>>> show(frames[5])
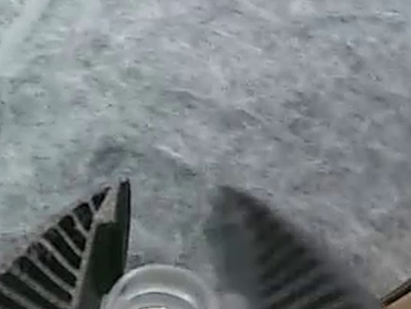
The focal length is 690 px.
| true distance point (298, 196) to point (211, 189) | 3.1 centimeters |
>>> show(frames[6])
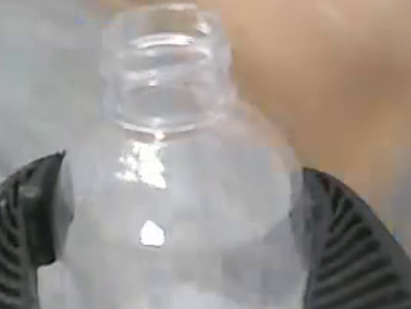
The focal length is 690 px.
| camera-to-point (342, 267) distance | 10.6 centimeters |
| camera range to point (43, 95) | 25.3 centimeters |
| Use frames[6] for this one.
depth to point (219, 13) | 26.0 centimeters |
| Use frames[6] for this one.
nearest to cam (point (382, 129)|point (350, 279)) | Point (350, 279) |
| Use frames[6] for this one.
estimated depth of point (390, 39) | 27.2 centimeters |
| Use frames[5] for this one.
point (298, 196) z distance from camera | 24.6 centimeters |
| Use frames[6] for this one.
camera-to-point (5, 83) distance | 25.1 centimeters |
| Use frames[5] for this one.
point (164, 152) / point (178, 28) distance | 5.6 centimeters |
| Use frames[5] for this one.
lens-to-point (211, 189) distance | 24.1 centimeters |
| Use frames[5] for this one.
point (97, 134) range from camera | 24.2 centimeters |
